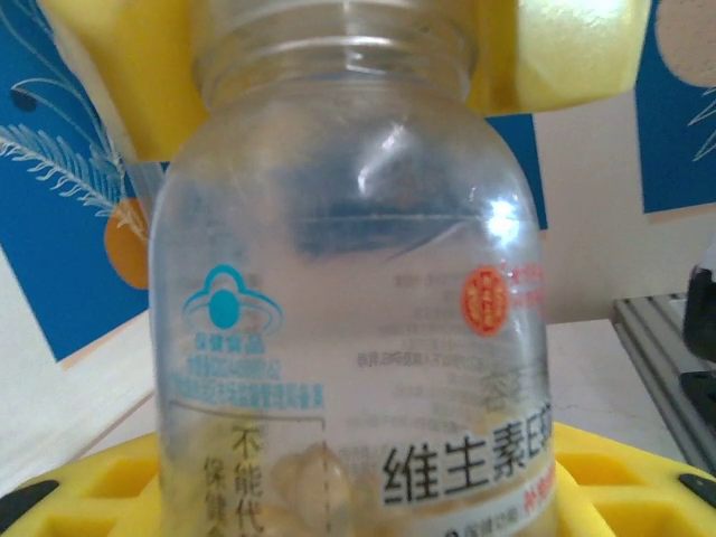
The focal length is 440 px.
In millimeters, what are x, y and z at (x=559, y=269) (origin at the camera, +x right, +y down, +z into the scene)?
(302, 2, 657)

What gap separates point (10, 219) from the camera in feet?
1.910

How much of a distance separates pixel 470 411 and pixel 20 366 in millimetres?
691

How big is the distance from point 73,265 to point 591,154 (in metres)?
0.764

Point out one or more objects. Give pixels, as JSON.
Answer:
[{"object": "clear vial", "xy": [347, 280]}]

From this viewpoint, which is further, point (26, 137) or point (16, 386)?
point (26, 137)

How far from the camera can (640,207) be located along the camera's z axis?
0.600 metres

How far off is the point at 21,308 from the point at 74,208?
6.88 inches

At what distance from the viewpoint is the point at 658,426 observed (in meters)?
0.399

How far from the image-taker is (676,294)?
2.027ft

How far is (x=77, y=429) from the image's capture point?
618 mm

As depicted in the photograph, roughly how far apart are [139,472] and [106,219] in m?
0.770

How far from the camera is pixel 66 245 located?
650 mm

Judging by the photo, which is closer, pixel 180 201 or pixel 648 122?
pixel 180 201

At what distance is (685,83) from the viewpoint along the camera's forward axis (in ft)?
1.748

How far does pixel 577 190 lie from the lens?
0.616 metres

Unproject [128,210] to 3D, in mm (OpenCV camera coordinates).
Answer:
(-406, -100, 770)

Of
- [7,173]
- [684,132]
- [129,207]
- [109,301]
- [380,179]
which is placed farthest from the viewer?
[129,207]
